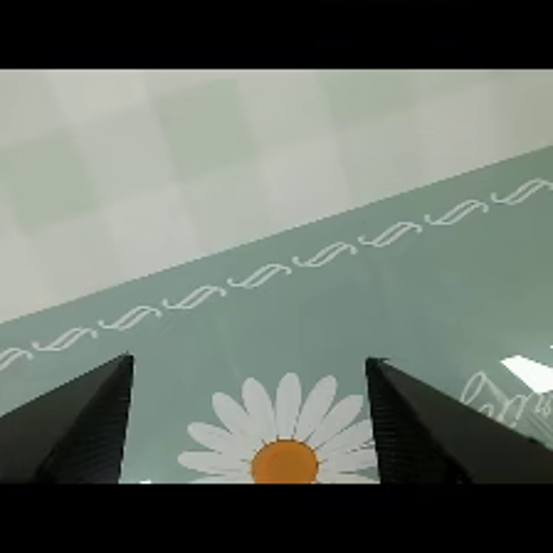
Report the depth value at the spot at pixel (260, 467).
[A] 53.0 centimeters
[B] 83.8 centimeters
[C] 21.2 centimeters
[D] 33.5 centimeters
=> [D] 33.5 centimeters
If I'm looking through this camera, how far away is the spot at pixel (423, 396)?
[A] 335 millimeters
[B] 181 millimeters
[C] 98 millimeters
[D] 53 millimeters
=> [C] 98 millimeters
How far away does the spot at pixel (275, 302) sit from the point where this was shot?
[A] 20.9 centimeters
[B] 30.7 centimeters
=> [B] 30.7 centimeters
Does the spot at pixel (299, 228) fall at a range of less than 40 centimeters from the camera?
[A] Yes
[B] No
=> [A] Yes
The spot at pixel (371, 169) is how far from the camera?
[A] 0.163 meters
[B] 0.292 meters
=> [B] 0.292 meters
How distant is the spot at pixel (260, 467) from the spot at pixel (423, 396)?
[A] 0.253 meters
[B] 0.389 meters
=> [A] 0.253 meters
